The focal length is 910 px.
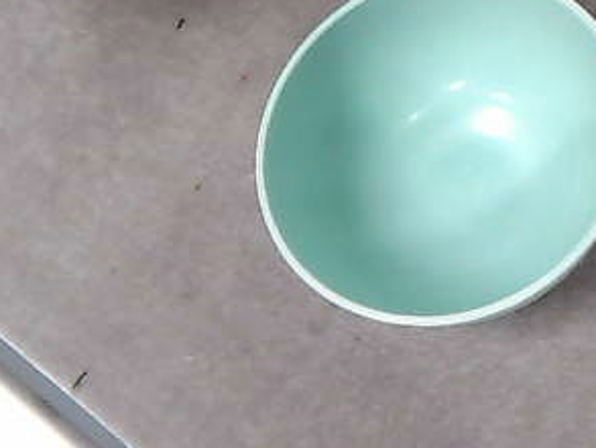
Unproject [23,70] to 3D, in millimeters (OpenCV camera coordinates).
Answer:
(-125, -69, 432)

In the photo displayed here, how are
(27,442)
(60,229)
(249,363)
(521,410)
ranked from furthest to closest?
1. (60,229)
2. (27,442)
3. (249,363)
4. (521,410)

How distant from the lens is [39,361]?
379mm

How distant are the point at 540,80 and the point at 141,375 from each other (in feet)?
0.61

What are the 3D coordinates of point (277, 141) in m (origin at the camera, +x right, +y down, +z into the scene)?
(-0.006, -0.026, 0.297)

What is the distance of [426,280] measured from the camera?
312mm

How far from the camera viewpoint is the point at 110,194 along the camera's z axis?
15.49 inches

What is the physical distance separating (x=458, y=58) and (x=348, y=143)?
1.90 inches

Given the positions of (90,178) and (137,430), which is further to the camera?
(90,178)

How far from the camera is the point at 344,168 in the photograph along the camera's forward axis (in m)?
0.33

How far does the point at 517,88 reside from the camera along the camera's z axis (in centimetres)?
32.2

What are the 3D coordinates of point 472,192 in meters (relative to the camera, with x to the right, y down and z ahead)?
(0.063, -0.011, 0.330)

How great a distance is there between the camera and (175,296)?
36.7cm

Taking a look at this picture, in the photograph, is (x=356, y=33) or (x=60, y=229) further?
(x=60, y=229)

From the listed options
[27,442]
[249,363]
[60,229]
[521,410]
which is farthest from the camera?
[60,229]

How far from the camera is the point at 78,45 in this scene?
1.395ft

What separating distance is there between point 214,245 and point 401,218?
0.08 meters

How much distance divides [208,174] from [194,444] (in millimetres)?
110

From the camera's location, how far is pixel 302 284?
0.35 metres

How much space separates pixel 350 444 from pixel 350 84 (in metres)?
0.13

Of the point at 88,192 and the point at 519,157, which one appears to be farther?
the point at 88,192

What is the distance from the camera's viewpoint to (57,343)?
1.242ft

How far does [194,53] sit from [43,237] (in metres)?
0.10
